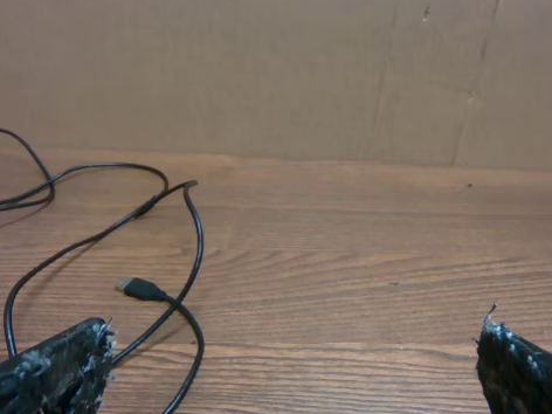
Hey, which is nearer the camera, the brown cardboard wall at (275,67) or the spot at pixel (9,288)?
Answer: The spot at pixel (9,288).
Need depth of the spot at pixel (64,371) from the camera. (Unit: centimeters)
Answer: ~8.0 centimeters.
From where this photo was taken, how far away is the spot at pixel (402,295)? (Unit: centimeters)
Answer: ~35.1 centimeters.
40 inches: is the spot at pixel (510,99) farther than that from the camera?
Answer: Nope.
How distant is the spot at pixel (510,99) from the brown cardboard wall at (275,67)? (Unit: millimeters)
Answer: ~374 millimeters.
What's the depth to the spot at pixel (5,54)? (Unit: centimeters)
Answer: ~55.8 centimeters.
